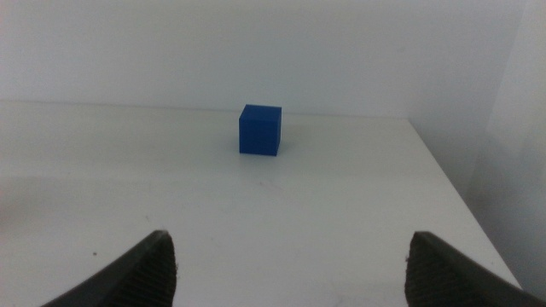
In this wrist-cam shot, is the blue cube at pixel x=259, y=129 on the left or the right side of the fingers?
left
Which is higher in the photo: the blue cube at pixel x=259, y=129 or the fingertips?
the blue cube at pixel x=259, y=129
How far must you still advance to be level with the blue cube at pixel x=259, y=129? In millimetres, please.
368
